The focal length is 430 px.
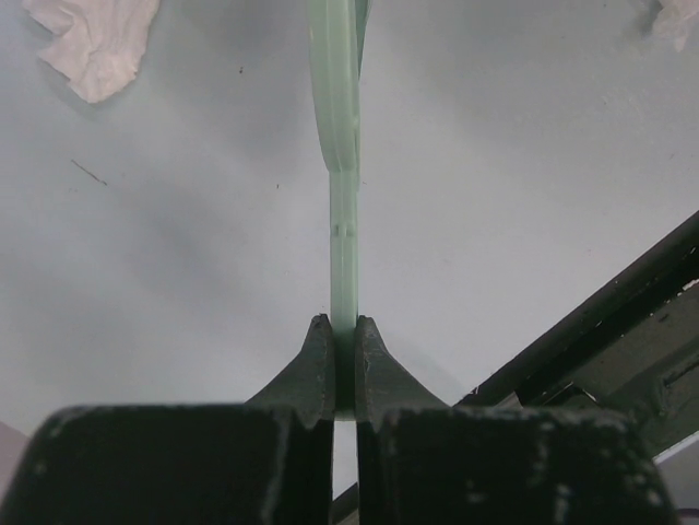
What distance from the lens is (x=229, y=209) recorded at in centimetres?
28.2

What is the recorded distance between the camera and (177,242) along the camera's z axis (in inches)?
11.51

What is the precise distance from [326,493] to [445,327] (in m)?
0.262

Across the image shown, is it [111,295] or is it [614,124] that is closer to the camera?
[614,124]

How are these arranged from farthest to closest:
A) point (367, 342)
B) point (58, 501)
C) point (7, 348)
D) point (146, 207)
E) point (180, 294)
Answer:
1. point (7, 348)
2. point (180, 294)
3. point (146, 207)
4. point (367, 342)
5. point (58, 501)

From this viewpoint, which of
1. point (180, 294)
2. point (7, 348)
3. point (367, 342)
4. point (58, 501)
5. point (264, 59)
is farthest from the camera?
point (7, 348)

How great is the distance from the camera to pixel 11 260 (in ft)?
0.985

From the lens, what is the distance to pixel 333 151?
0.123 meters

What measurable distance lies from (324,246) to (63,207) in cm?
17.7

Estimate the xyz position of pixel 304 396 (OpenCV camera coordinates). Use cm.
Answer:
(-0.9, 2.5, 8.0)

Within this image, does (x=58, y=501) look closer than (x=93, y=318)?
Yes

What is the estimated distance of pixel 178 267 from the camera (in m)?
0.300

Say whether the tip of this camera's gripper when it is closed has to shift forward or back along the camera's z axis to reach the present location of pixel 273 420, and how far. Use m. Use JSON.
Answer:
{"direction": "back", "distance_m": 0.115}

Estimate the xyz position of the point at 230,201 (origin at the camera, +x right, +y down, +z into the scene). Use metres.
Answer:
(-0.080, -0.042, 0.280)

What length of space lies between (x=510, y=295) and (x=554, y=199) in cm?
7.2

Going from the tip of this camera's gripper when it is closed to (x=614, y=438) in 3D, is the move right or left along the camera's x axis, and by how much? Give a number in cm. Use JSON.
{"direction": "right", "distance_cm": 2.3}

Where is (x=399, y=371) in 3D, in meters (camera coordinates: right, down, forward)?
(0.010, 0.024, 0.097)

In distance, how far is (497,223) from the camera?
0.282m

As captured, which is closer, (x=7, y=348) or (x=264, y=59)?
(x=264, y=59)

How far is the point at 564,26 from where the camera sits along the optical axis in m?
0.237

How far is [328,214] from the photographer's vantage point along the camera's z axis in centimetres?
28.2

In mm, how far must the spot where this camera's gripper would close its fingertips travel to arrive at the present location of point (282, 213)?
150

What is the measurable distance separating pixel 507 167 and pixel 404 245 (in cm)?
8.1

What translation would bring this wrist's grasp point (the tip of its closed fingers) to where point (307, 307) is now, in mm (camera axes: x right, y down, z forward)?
(-31, 13, 160)

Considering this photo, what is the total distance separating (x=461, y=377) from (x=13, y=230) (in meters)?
0.340

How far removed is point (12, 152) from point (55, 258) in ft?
0.241

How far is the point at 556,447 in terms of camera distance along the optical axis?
1.32 inches
